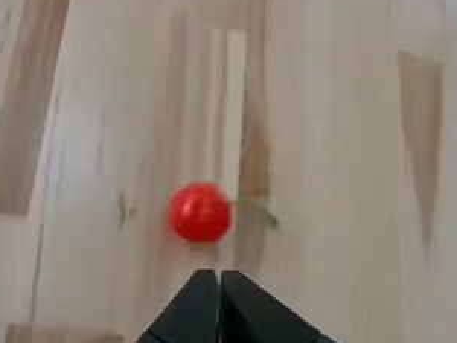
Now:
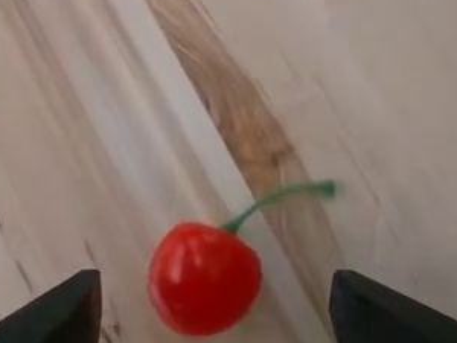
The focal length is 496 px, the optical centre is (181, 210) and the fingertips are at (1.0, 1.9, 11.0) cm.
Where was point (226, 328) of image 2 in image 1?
[200, 241]
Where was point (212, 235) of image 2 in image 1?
[216, 200]
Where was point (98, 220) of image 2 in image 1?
[154, 158]
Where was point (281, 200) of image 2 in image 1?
[248, 213]
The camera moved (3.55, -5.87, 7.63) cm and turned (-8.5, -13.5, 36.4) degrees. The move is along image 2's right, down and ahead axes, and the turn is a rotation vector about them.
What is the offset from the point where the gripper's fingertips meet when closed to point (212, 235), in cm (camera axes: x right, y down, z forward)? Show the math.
In image 1: (216, 200)
Lens distortion: small
Without the rotation = (216, 200) rotated by (8.5, 13.5, -36.4) degrees = (294, 71)
Shift in y = 71 - 235 = -164 px
Pixels from centre = 71 - 210 = -139 px
Depth = (focal length × move down - pixels from centre × move ahead) / shift = (496 × (-5.87) - (-139) × 7.63) / (-164) = (-2911.52 - (-1060.57)) / (-164) = -1850.95 / (-164) = 11.3 cm
Right of the camera = (x - centre x) × depth / focal length = (212 - 181) × 11.3 / 496 = 0.7 cm
Down from the camera = (y - centre y) × depth / focal length = (235 - 210) × 11.3 / 496 = 0.6 cm
Offset = (right, down, depth) - fingertips = (0.7, 0.6, 11.3) - (1.0, 1.9, 11.0) = (-0.3, -1.3, 0.3) cm
If I closed now, would that point be between the fingertips? maybe
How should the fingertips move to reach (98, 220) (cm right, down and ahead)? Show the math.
In image 1: (154, 158)
Lens distortion: small
Without the rotation = (154, 158) rotated by (8.5, 13.5, -36.4) degrees = (215, 77)
Shift in y = 77 - 220 = -143 px
Pixels from centre = 77 - 210 = -133 px
Depth = (focal length × move down - pixels from centre × move ahead) / shift = (496 × (-5.87) - (-133) × 7.63) / (-143) = (-2911.52 - (-1014.79)) / (-143) = -1896.73 / (-143) = 13.3 cm
Right of the camera = (x - centre x) × depth / focal length = (98 - 181) × 13.3 / 496 = -2.2 cm
Down from the camera = (y - centre y) × depth / focal length = (220 - 210) × 13.3 / 496 = 0.3 cm
Offset = (right, down, depth) - fingertips = (-2.2, 0.3, 13.3) - (1.0, 1.9, 11.0) = (-3.2, -1.6, 2.3) cm
If I closed now, would that point be between the fingertips? no
